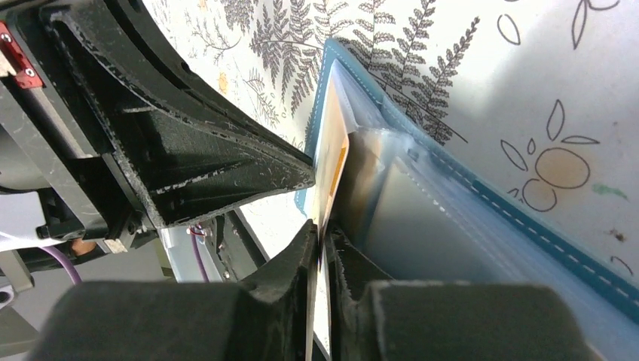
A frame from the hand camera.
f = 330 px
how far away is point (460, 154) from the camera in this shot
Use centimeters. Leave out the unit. 11.1
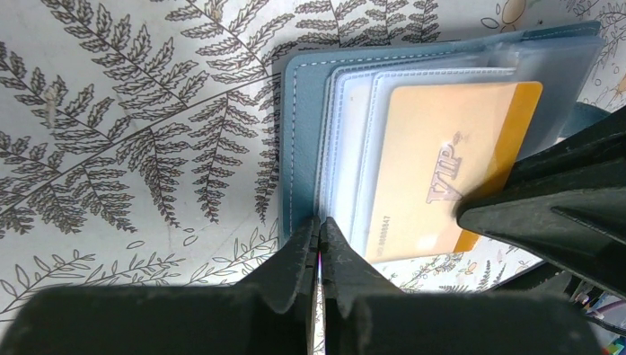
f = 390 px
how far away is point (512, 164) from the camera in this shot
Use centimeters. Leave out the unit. 15.2
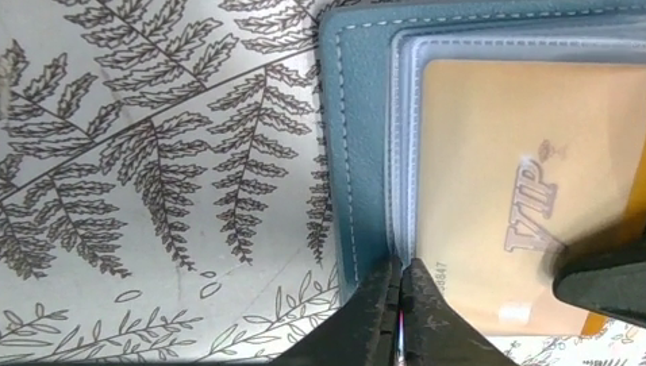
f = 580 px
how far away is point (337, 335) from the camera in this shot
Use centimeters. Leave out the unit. 9.1
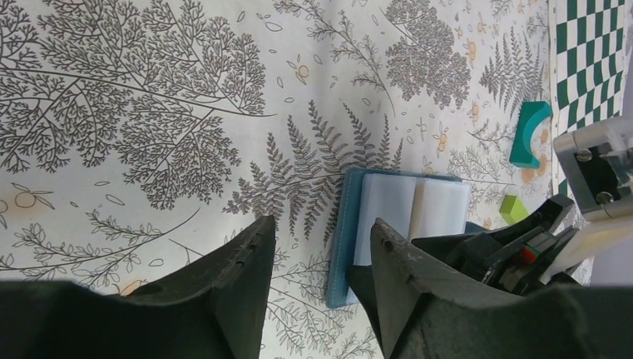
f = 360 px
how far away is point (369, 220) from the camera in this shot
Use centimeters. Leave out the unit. 25.7
